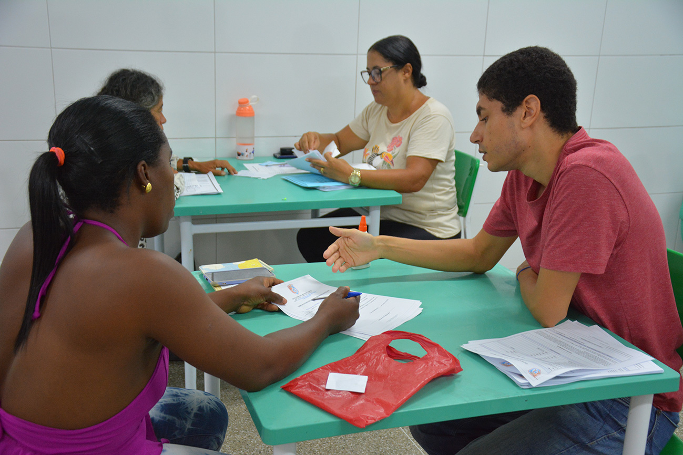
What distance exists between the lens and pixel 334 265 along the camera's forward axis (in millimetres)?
1503

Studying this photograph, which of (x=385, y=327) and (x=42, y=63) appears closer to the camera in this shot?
(x=385, y=327)

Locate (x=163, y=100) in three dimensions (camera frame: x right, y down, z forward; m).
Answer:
(-0.93, -0.67, 2.89)

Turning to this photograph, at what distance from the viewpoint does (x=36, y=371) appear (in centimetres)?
89

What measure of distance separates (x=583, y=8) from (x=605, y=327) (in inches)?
111

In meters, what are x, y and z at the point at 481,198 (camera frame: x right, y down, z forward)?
(0.91, -0.19, 3.58)

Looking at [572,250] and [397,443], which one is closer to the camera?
[572,250]

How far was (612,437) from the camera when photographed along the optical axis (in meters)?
1.17

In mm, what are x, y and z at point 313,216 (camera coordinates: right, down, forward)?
(-163, -65, 3174)

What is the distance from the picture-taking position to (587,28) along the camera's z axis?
3.47 metres

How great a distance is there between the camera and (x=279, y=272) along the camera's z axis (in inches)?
59.7

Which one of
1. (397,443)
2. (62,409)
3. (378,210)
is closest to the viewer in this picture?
(62,409)

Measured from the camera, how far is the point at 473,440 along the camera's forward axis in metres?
1.36

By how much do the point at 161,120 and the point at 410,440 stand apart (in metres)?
1.65

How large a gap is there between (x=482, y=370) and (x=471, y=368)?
0.8 inches

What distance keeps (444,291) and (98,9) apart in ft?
7.32

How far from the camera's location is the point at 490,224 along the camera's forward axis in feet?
5.26

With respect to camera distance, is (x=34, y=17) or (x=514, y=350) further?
(x=34, y=17)

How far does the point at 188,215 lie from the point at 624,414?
5.14 ft

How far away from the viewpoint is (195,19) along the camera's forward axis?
280 cm

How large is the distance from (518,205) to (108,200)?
1.03 meters

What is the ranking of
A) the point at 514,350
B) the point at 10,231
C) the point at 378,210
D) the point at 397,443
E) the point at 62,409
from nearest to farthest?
the point at 62,409
the point at 514,350
the point at 397,443
the point at 378,210
the point at 10,231

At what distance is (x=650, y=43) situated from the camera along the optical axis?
362 centimetres
